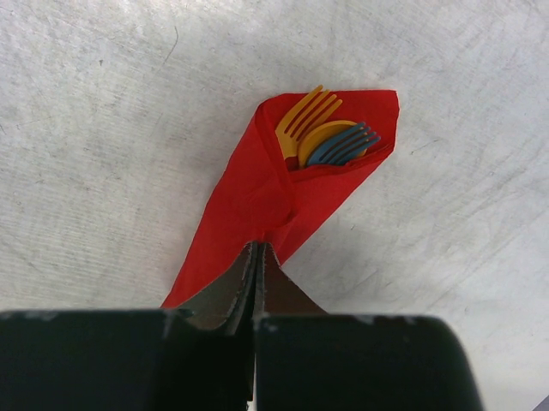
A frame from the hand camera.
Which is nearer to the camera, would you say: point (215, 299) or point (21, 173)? point (215, 299)
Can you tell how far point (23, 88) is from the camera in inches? 6.9
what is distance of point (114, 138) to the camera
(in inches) 7.7
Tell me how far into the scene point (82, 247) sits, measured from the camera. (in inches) 8.7
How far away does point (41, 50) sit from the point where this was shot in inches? 6.6
